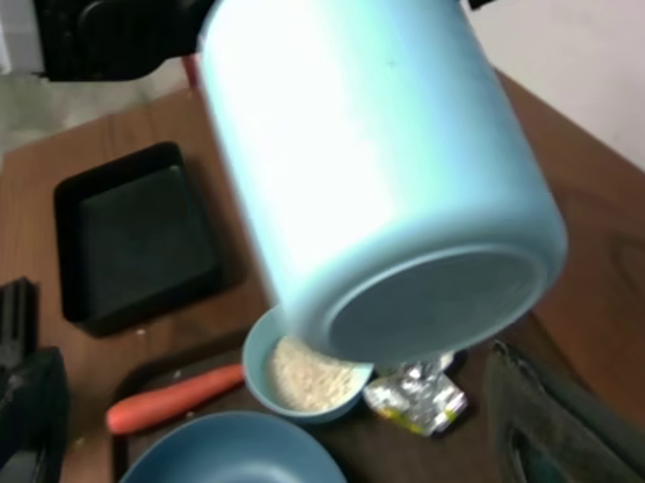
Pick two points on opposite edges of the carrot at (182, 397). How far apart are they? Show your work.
True size: about 13.2 cm
Edge pixels: (106, 423), (242, 377)
Size in the image = sqrt((242 - 106)^2 + (423 - 377)^2) = 144 px
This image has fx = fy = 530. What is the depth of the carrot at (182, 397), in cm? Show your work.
Distance = focal length * true size / size in the image = 530 * 13.2 / 144 = 48.6 cm
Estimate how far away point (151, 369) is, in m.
0.550
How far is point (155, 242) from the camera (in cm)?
68.4
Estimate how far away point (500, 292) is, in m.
0.107
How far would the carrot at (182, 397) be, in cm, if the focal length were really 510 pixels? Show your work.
Distance = focal length * true size / size in the image = 510 * 13.2 / 144 = 46.8 cm
